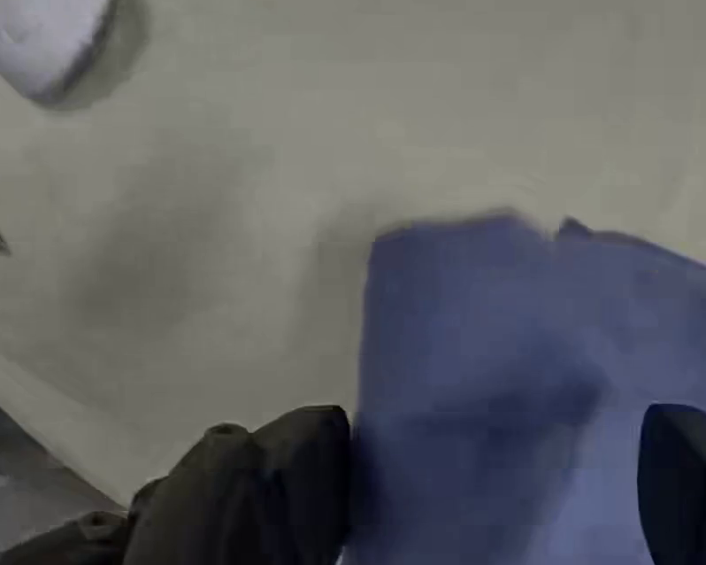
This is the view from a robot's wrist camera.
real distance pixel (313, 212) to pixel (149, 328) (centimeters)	9.0
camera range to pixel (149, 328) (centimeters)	21.8
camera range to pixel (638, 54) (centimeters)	20.0
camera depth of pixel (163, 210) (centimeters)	21.5
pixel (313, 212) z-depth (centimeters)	21.4
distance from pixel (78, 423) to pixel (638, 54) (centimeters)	32.5
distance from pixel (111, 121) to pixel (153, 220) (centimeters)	5.0
